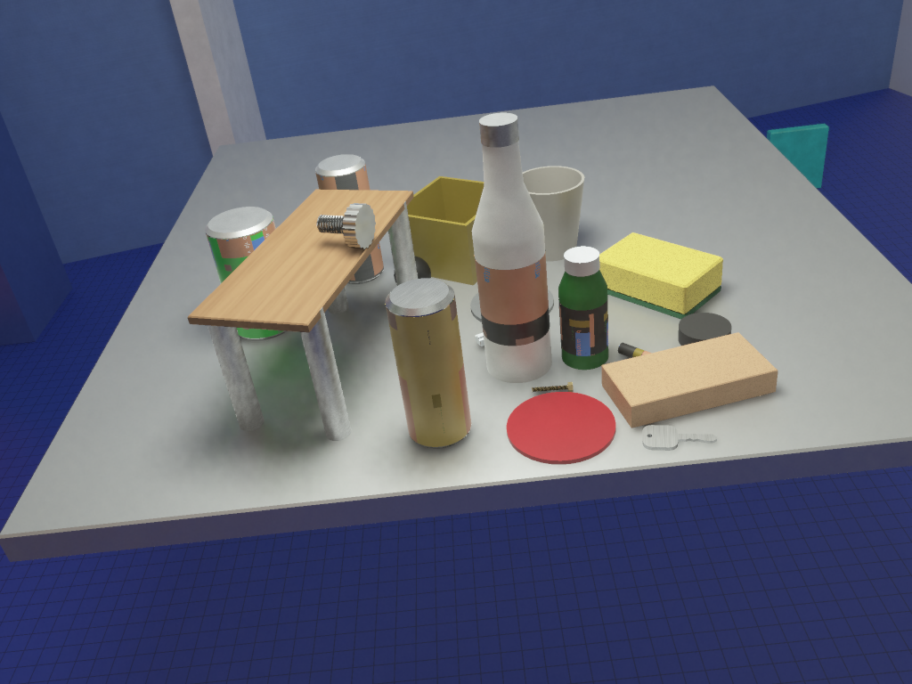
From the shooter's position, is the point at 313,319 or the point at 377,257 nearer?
the point at 313,319

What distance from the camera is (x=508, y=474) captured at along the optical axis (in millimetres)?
662

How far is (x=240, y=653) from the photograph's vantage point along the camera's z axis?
167.1 cm

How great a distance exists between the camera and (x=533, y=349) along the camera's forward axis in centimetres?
74.3

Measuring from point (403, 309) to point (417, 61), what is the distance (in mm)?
2841

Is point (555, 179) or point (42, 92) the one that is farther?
point (42, 92)

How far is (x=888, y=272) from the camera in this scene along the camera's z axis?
845mm

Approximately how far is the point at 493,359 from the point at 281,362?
8.50 inches

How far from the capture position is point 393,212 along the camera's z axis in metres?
0.792

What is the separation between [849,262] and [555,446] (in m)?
0.411

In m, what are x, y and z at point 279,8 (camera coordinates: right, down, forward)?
(-0.630, -1.189, 3.038)

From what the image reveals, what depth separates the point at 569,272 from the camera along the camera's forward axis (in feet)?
2.377

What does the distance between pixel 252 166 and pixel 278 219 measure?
0.722 ft

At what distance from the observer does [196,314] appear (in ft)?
2.197

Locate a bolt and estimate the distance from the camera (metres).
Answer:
(351, 225), 0.711 metres

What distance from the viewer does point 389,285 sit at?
0.937 m

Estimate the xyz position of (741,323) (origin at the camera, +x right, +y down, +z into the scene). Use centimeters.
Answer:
(26.8, -1.7, 79.9)

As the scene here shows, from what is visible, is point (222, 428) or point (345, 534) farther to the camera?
point (345, 534)
